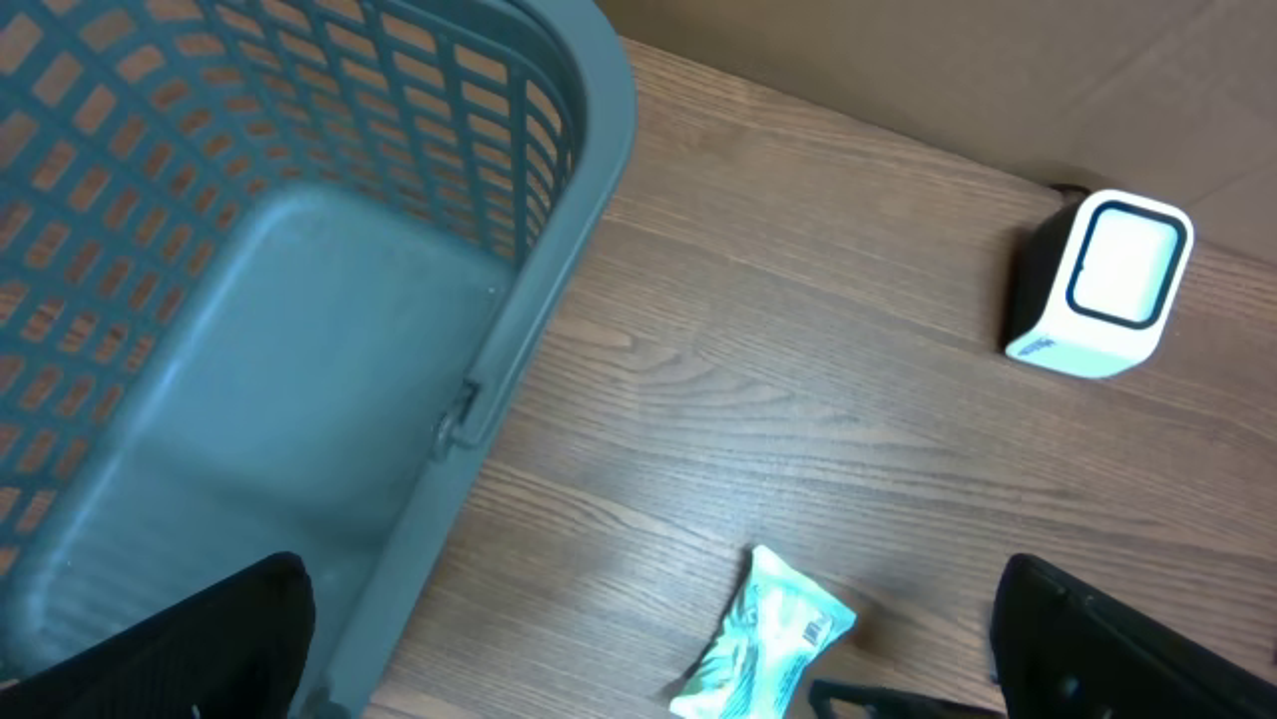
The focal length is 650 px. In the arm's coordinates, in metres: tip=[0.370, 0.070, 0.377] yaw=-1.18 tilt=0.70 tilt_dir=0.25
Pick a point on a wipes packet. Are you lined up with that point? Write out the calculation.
Wipes packet: at (787, 618)
Spot straight below the gripper: (578, 535)
Error right in the picture ≈ 0.142 m
Error up in the picture ≈ -0.053 m
Picture right, in the arm's axes = (cos(yaw), sin(yaw)) = (cos(-1.18), sin(-1.18)) = (0.381, -0.925)
Picture up, in the arm's axes = (-sin(yaw), cos(yaw)) = (0.925, 0.381)
Move = error right × picture right + error up × picture up = 0.142 × (0.381, -0.925) + (-0.053) × (0.925, 0.381) = (0.005, -0.152) m
Goal = tip + move = (0.370, 0.070) + (0.005, -0.152) = (0.375, -0.082) m
Length of the move = √(0.005² + (-0.152)²) = 0.152 m
Lined up (within 0.02 m)? 0.152 ≥ 0.02, so no
